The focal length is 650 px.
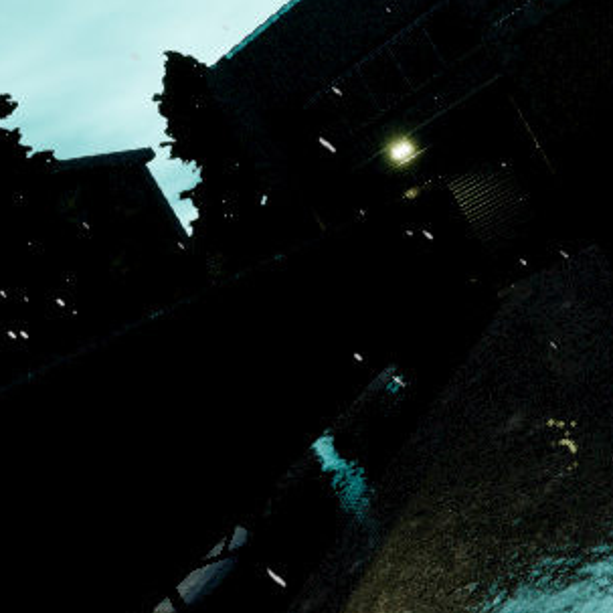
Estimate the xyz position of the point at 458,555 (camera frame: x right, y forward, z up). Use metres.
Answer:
(1.49, 6.31, -2.36)

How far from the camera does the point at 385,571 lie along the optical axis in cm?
697

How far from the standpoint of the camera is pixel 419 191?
589 inches

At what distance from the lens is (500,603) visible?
206 inches

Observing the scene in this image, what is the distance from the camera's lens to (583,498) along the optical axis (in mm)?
5770

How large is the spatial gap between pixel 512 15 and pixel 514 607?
440 centimetres

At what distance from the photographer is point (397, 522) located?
7860mm

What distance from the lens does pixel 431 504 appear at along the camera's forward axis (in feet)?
25.3

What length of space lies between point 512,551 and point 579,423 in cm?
207

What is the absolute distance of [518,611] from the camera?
5.00 metres

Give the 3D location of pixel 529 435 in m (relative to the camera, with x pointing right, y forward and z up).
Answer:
(2.74, 7.74, -1.57)

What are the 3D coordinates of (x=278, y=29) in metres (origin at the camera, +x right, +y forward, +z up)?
(-0.78, 18.90, 8.23)

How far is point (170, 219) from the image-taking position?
44845mm

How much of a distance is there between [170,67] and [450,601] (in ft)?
70.5

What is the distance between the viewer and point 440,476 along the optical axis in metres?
8.32
